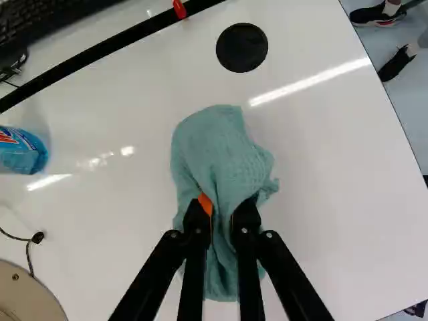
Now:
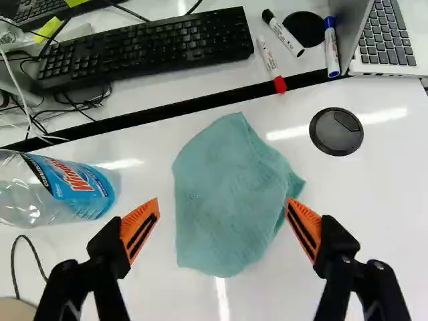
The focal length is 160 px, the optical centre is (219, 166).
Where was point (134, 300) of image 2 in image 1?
[82, 236]
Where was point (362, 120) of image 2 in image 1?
[266, 31]
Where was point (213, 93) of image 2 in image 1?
[118, 32]
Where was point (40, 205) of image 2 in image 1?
out of view
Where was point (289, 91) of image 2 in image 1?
[192, 16]
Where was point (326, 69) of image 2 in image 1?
out of view
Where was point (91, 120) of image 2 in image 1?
[16, 87]
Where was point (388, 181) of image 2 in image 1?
[294, 87]
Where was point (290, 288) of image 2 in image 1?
hidden
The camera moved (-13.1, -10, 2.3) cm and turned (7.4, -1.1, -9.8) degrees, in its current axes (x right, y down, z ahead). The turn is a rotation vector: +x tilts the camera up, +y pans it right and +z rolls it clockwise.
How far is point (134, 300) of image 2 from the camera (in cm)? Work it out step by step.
In image 1: (82, 236)
Lens distortion: small
Corrected for the turn = (82, 236) rotated by (-7.4, 1.1, 9.8) degrees = (68, 235)
Parallax in x = 68 − 134 = -66 px
Pixels from centre = 68 − 219 = -151 px
Depth = (focal length × move right − pixels from centre × move ahead) ÷ parallax = (160 × (-13.1) − (-151) × 2.3) ÷ (-66) = (-2096 − (-347.3)) ÷ (-66) = -1748.7 ÷ (-66) = 26.5 cm
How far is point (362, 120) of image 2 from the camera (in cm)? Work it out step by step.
In image 1: (266, 31)
Lens distortion: small
Corrected for the turn = (266, 31) rotated by (-7.4, 1.1, 9.8) degrees = (284, 71)
Parallax in x = 284 − 362 = -78 px
Pixels from centre = 284 − 219 = 65 px
Depth = (focal length × move right − pixels from centre × move ahead) ÷ parallax = (160 × (-13.1) − 65 × 2.3) ÷ (-78) = (-2096 − 149.5) ÷ (-78) = -2245.5 ÷ (-78) = 28.8 cm
